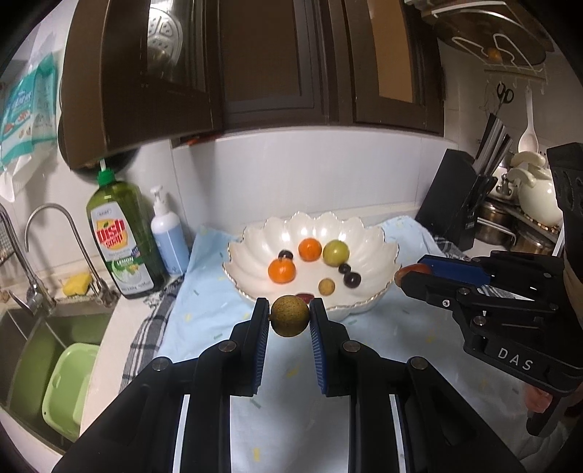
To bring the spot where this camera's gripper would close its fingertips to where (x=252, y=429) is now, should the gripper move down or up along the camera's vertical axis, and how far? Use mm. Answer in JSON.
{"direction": "down", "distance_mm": 158}

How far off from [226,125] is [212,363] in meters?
0.536

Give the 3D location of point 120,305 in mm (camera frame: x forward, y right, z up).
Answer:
(349, -340, -117)

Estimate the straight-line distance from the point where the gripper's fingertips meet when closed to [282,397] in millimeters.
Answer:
156

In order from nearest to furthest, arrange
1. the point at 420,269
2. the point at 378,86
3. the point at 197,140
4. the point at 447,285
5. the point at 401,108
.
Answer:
the point at 447,285, the point at 420,269, the point at 197,140, the point at 378,86, the point at 401,108

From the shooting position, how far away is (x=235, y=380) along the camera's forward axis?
68mm

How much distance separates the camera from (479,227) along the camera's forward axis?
44.1cm

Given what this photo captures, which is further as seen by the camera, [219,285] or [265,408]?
[219,285]

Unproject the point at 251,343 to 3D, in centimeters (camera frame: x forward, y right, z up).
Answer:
(8.3, -1.5, -3.8)

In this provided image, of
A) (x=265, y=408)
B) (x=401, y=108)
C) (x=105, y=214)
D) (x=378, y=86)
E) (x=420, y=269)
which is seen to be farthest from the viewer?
(x=401, y=108)

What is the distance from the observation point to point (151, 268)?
360 mm

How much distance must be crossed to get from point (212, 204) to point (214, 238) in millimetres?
70

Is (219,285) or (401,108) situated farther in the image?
(401,108)

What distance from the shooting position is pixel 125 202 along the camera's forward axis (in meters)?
0.289

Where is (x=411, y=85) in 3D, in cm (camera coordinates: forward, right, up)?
(45.1, 35.8, 47.3)

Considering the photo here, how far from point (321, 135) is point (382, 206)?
247mm

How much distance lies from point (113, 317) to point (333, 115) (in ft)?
2.202

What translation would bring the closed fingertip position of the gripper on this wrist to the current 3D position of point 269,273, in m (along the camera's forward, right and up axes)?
(0.241, -0.032, -0.009)

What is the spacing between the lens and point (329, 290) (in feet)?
1.102

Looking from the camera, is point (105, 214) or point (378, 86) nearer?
point (105, 214)

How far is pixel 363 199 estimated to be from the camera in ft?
1.686

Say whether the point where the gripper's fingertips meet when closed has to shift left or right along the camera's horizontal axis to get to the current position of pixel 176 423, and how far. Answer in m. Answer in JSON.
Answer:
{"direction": "left", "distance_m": 0.039}

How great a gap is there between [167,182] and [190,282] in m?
0.204

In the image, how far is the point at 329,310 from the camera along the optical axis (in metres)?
0.235

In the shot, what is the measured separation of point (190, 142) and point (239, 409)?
0.447 meters

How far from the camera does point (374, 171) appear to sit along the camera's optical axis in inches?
19.02

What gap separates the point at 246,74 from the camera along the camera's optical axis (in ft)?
1.420
